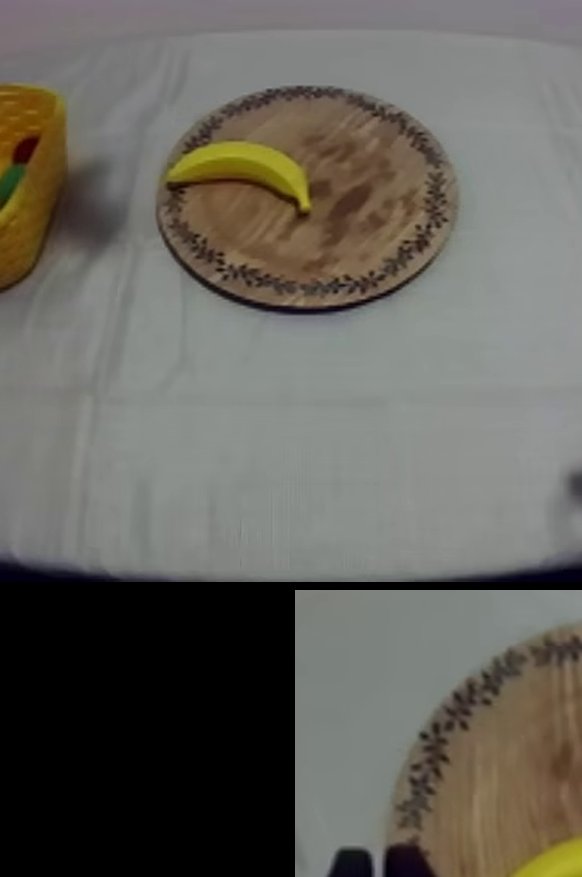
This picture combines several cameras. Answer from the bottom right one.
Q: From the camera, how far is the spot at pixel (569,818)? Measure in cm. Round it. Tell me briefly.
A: In camera coordinates, the spot at pixel (569,818) has a depth of 50 centimeters.
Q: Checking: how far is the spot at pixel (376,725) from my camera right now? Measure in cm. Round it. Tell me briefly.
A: Along the camera's viewing axis, the spot at pixel (376,725) is 57 centimeters out.
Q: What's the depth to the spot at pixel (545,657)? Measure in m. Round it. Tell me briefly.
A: The z-distance from the camera to the spot at pixel (545,657) is 0.56 meters.
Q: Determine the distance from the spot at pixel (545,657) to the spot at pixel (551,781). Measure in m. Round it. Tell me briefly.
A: Between the spot at pixel (545,657) and the spot at pixel (551,781), the distance is 0.10 meters.
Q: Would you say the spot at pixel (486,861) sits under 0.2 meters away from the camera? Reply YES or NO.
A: NO
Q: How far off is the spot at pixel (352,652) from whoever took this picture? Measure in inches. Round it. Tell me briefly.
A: The spot at pixel (352,652) is at a depth of 24 inches.
